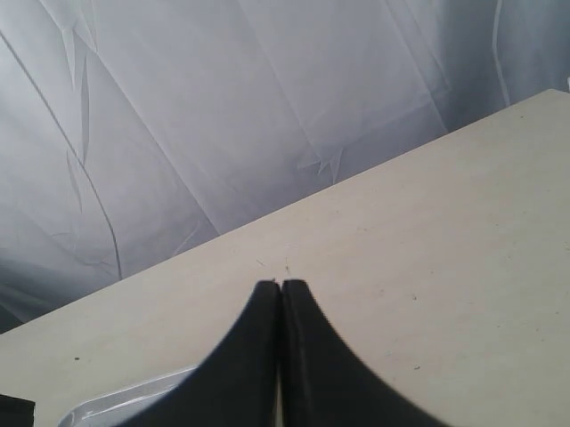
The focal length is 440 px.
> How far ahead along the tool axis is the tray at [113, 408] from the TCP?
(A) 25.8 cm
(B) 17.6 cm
(A)
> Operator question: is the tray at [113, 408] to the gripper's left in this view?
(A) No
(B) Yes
(B)
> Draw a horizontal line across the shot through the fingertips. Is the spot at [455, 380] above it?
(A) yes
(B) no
(B)
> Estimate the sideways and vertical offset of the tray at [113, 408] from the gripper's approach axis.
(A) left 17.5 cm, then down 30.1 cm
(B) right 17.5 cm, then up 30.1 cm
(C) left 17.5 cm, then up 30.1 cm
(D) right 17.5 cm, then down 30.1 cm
(A)
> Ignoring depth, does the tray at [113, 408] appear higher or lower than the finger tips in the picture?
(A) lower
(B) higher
(A)
